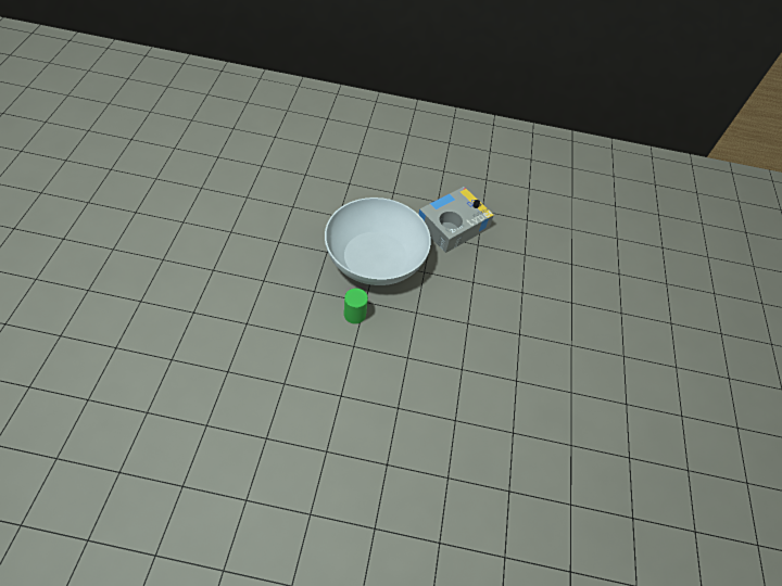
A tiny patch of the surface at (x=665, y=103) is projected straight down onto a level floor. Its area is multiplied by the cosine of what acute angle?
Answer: Approx. 90°.
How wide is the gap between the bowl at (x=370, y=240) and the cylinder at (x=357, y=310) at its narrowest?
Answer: Approx. 1.0 cm.
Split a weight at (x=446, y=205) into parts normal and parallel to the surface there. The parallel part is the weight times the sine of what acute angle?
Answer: Approx. 1°.
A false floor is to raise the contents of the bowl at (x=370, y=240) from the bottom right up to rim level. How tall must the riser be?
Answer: Approx. 3.3 cm.
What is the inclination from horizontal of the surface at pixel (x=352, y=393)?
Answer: Approx. 0°.
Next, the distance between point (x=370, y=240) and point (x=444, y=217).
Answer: Approx. 9.0 cm.
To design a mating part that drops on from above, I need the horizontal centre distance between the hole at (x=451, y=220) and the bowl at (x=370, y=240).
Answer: Approx. 9.3 cm.
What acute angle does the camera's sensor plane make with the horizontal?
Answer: Approx. 35°.
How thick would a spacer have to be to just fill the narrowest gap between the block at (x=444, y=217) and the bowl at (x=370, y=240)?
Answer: Approx. 1.9 cm.
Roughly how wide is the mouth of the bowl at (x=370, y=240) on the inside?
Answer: Approx. 10.7 cm.
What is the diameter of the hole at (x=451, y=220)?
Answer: Approx. 2.6 cm.
